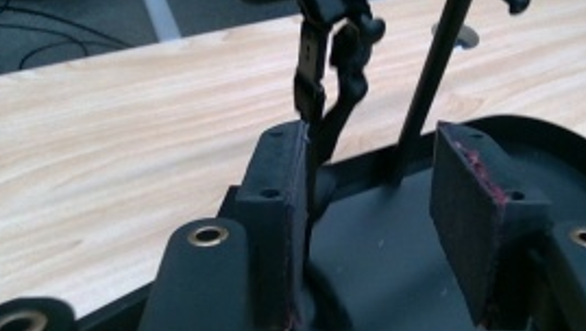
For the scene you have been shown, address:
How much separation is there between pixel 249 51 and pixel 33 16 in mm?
1358

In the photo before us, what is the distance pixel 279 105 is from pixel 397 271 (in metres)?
0.163

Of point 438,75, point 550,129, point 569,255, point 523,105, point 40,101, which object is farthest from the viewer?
point 523,105

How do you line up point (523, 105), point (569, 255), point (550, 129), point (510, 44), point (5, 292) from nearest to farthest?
1. point (569, 255)
2. point (5, 292)
3. point (550, 129)
4. point (523, 105)
5. point (510, 44)

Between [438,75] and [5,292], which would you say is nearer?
[438,75]

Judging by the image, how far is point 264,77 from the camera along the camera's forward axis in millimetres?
403

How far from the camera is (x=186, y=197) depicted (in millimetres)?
320

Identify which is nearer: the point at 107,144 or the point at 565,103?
the point at 107,144

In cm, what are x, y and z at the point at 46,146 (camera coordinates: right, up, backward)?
(-17.1, 1.3, -34.1)

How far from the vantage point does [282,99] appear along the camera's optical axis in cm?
38.7

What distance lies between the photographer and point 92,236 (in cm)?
29.8

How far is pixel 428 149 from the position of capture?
1.115ft

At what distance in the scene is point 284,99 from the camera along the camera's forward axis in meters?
0.387

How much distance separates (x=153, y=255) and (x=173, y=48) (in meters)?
0.202

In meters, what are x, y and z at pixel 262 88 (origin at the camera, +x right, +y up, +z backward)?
(-0.025, 0.065, -0.393)

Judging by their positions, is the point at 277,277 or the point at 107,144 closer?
the point at 277,277

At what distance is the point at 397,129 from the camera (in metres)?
0.372

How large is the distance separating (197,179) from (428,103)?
0.533ft

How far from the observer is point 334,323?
0.882 feet

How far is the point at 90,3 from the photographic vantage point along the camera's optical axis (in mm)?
1553

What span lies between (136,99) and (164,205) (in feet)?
0.351

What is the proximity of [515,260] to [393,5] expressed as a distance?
0.462m

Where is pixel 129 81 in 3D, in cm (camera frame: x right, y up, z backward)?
(-13.2, 6.8, -38.8)
